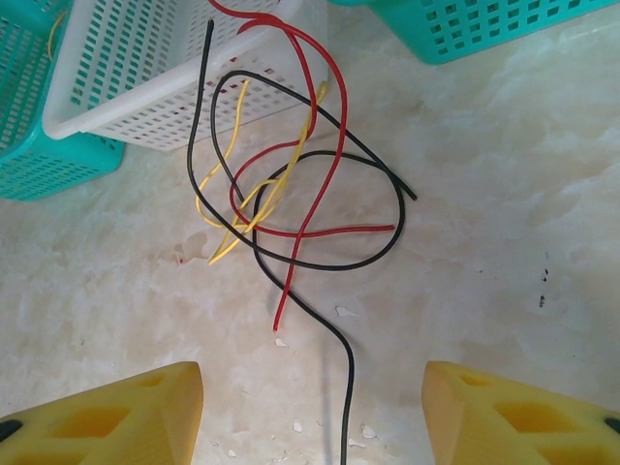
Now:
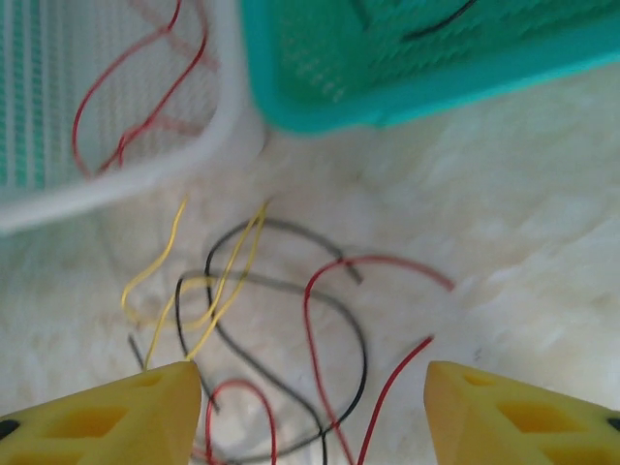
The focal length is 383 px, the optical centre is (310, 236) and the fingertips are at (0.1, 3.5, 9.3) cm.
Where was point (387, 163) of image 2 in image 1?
[448, 91]
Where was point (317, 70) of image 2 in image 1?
out of view
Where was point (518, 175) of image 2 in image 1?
[596, 88]
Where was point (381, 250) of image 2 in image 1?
[437, 172]
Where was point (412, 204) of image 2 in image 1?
[474, 126]
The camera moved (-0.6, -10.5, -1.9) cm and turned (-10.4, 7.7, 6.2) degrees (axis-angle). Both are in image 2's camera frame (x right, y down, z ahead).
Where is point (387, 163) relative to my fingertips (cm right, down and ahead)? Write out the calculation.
Match in image 1: (448, 91)
Lens distortion: small
Without the rotation = (448, 91) rotated by (10.4, -7.7, -6.2) degrees = (381, 0)
Parallax in y = 0 - 163 = -163 px
Pixels from centre = 0 - 236 = -236 px
Depth = (focal length * move down - pixels from centre * move ahead) / parallax = (383 * (-10.5) - (-236) * (-1.9)) / (-163) = (-4021.5 - 448.4) / (-163) = -4469.9 / (-163) = 27.4 cm
Right of the camera = (x - centre x) * depth / focal length = (387 - 310) * 27.4 / 383 = 5.5 cm
Down from the camera = (y - centre y) * depth / focal length = (163 - 236) * 27.4 / 383 = -5.2 cm
From the fingertips = (right, down, depth) - fingertips = (5.5, -5.2, 27.4) - (0.1, 3.5, 9.3) = (5.4, -8.7, 18.1) cm
Would the fingertips close on that exact spot? no
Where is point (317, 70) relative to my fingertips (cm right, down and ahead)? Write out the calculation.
Match in image 1: out of view, so can't triangulate
Depth by eye ~ 23.8 cm
Right of the camera = (x - centre x) * depth / focal length = (317 - 310) * 23.8 / 383 = 0.4 cm
Down from the camera = (y - centre y) * depth / focal length = (70 - 236) * 23.8 / 383 = -10.3 cm
From the fingertips = (right, down, depth) - fingertips = (0.4, -10.3, 23.8) - (0.1, 3.5, 9.3) = (0.3, -13.8, 14.5) cm
Would the fingertips close on that exact spot? no
